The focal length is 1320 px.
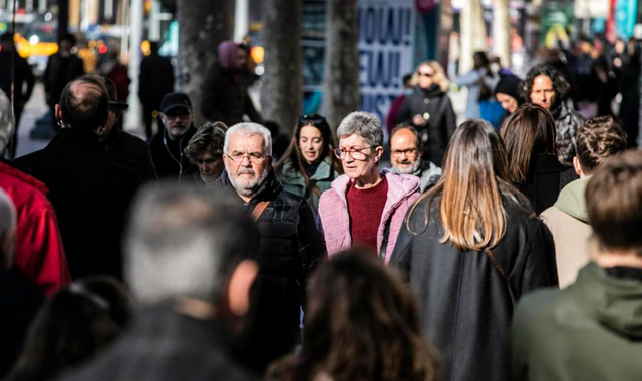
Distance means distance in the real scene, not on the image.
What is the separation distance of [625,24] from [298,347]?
2904cm

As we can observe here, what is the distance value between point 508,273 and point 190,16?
11.3 metres

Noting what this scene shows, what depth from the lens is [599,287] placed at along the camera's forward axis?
3889mm

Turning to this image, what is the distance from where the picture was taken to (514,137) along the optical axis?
7.72 metres

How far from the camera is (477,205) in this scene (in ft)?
18.7

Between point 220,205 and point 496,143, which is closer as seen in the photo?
point 220,205

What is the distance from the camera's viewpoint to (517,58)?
6344 cm

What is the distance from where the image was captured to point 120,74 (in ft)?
74.1

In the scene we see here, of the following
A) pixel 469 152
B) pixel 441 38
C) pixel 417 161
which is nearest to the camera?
pixel 469 152

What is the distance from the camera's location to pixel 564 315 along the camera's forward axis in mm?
4008

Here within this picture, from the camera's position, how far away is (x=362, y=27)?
2125 cm

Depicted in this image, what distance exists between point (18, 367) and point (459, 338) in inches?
119

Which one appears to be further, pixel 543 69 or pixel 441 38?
pixel 441 38

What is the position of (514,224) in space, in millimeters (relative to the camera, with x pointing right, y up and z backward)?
(837, -146, -5727)

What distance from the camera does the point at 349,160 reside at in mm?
7621

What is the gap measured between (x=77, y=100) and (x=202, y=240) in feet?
11.1

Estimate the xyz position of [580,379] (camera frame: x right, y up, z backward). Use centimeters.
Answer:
(79, -58, -402)

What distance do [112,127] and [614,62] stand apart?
17074 mm

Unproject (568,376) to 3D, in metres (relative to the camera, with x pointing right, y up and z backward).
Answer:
(0.76, -0.57, -4.04)

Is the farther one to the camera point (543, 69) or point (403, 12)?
point (403, 12)

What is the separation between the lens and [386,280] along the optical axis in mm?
3361

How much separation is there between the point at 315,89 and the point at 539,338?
61.7ft

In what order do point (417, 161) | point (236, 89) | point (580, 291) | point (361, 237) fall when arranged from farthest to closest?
point (236, 89) > point (417, 161) > point (361, 237) > point (580, 291)
